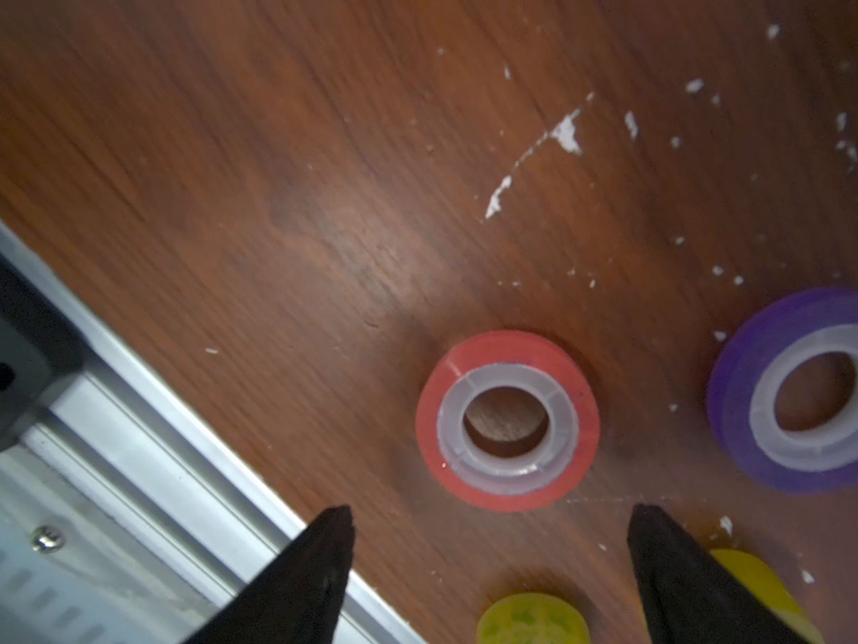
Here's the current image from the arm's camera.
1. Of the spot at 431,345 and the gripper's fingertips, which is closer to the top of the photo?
the spot at 431,345
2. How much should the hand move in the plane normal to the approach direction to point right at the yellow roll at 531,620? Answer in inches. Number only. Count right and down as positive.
[0.8, 2.0]
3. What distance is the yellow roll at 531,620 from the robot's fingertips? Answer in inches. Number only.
2.2
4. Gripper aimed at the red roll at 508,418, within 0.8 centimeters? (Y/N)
N
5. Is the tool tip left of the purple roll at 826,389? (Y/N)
Y
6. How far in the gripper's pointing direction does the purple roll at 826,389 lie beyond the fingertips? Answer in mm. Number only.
25
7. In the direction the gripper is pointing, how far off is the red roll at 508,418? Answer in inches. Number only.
0.9
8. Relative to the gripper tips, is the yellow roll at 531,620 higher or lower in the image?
lower
